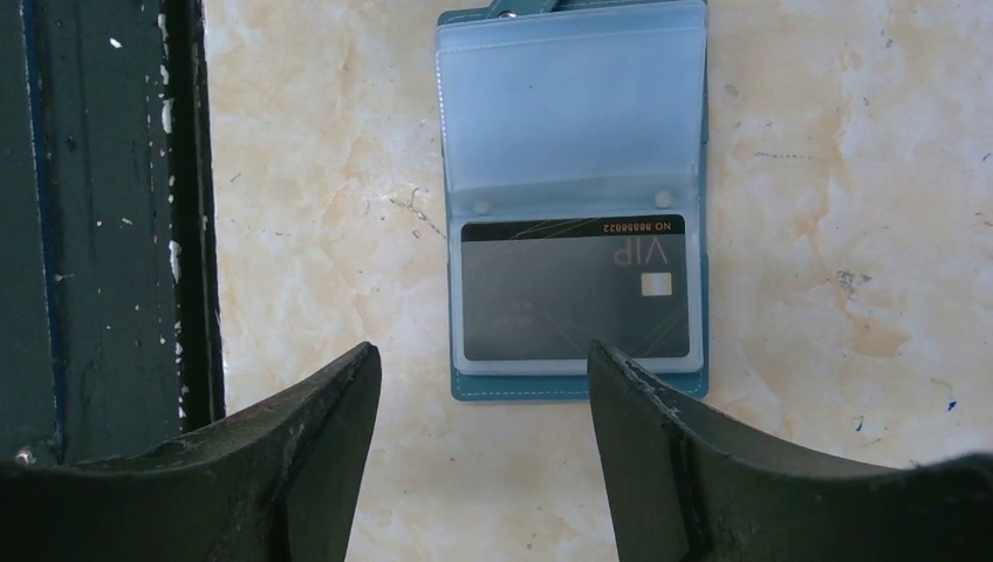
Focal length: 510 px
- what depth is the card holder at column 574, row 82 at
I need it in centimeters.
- Roughly 18.1 cm
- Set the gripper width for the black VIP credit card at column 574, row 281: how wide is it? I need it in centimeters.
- Roughly 5.3 cm
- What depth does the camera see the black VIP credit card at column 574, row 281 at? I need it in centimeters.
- Roughly 19.4 cm
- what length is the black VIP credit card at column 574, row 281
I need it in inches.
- Roughly 3.3 in
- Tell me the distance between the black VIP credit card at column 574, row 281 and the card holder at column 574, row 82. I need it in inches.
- Roughly 2.8 in
